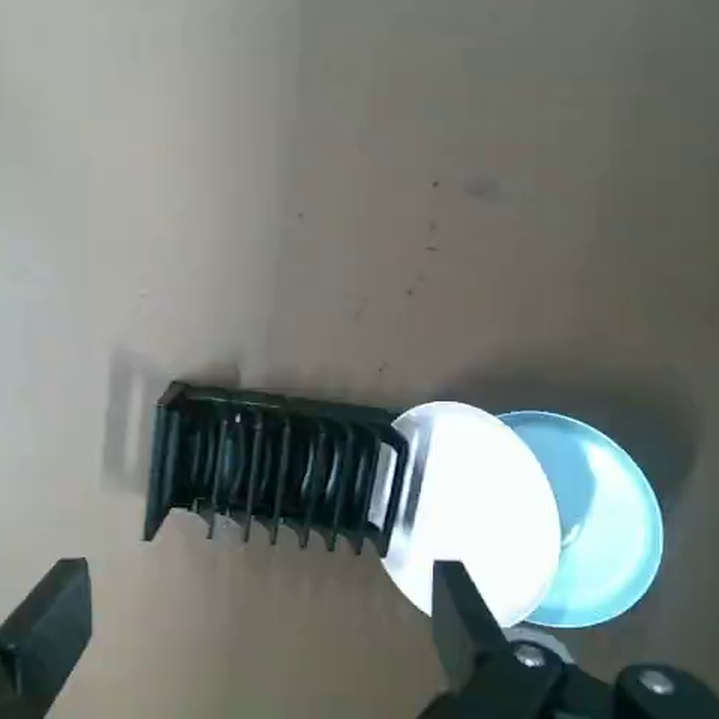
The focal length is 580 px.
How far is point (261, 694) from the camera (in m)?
0.595
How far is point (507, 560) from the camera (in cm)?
45.4
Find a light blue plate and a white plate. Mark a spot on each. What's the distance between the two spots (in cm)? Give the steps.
Light blue plate: pixel (613, 532), depth ≈ 48.5 cm
White plate: pixel (480, 508), depth ≈ 47.4 cm
Gap in the image plane ≈ 11.9 cm
Depth gap = 48.5 - 47.4 = 1.1 cm
Distance = √(gap in the image plane² + depth gap²) = √(11.9² + 1.1²) = 12.0 cm
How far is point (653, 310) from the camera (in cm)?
53.9
